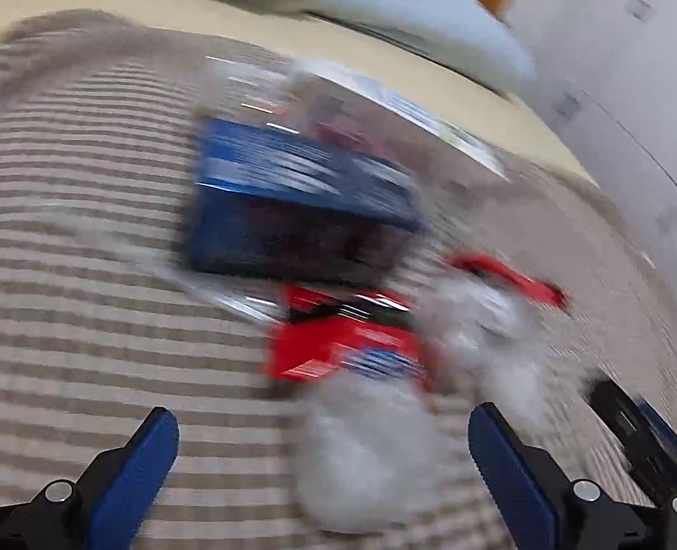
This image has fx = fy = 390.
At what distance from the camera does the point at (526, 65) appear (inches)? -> 44.9in
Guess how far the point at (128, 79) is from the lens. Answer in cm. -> 27.6cm
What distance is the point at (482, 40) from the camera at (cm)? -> 103.9cm
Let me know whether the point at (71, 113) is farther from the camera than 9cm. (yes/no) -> yes
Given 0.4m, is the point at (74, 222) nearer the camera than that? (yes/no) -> yes
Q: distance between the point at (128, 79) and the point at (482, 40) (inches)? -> 45.5in
